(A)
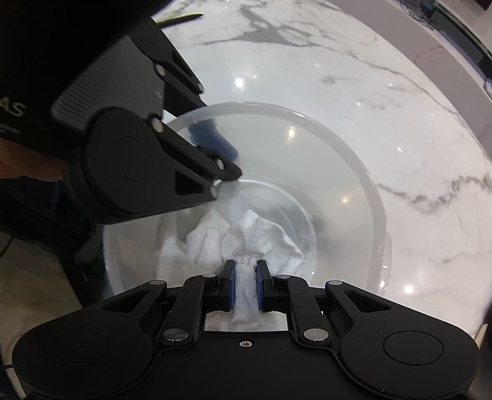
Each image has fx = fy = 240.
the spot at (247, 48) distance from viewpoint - 274 mm.
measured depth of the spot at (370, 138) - 241 mm.
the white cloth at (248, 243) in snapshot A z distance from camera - 140 mm.
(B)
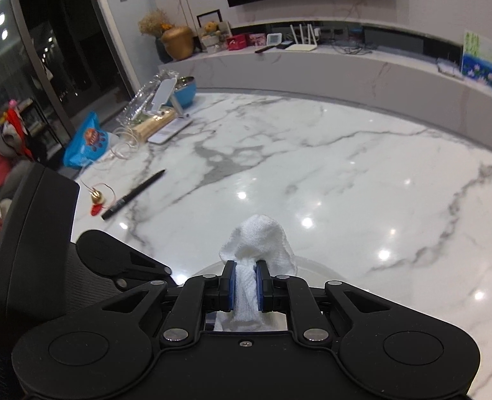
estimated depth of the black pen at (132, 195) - 380 mm.
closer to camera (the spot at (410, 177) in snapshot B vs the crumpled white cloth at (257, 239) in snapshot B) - The crumpled white cloth at (257, 239) in snapshot B.
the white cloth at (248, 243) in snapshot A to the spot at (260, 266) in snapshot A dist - 18 mm.
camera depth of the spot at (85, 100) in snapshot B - 2180 mm.
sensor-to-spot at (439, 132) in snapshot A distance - 272 mm.
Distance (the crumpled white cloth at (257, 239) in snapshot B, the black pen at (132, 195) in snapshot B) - 318 mm.
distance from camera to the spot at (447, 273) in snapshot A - 195 mm.
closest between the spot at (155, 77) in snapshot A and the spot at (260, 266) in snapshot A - The spot at (155, 77) in snapshot A.
